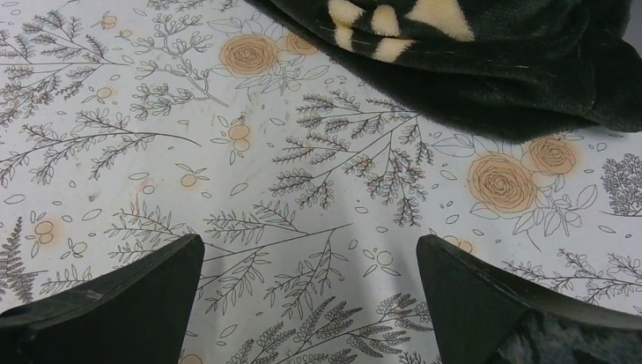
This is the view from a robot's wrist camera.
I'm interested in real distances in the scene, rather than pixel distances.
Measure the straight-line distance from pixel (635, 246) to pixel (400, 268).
13.0 cm
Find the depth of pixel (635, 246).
20.7 cm
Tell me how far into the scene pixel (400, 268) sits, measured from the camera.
19.5 cm
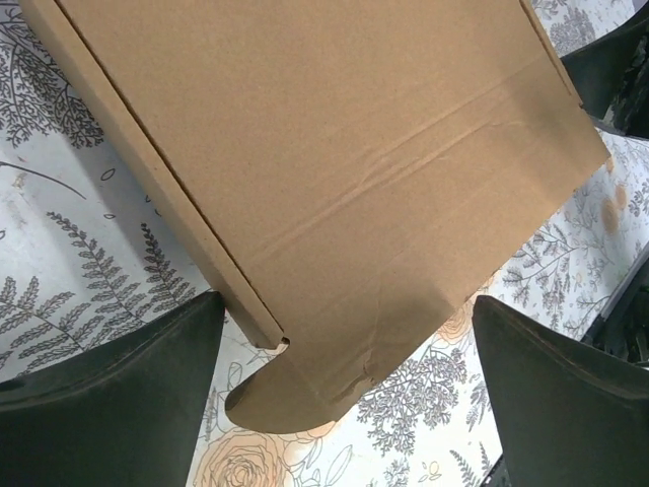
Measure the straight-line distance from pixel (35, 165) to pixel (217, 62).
6.8 cm
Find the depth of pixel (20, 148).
14.5 cm
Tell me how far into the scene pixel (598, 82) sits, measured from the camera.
23.9 cm
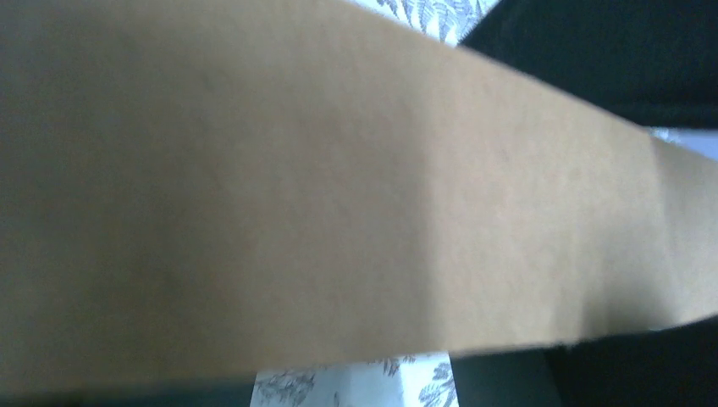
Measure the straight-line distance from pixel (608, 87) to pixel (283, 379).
13.5 cm
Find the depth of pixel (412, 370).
16.7 cm
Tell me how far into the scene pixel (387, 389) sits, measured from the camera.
15.7 cm
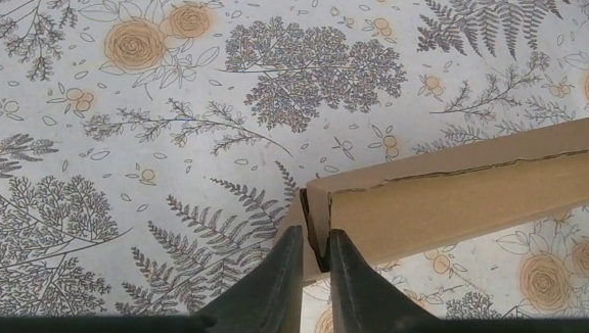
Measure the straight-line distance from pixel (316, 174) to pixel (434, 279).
10.5 cm
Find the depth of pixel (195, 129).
29.6 cm
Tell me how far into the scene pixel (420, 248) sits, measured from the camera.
15.6 cm
